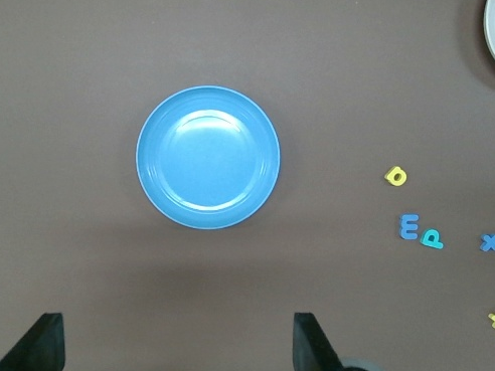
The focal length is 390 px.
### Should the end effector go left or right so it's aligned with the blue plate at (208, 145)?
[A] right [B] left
A

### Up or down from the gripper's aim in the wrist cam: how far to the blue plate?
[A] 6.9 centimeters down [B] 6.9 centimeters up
B

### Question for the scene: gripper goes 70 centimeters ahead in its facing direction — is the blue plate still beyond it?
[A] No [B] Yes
A

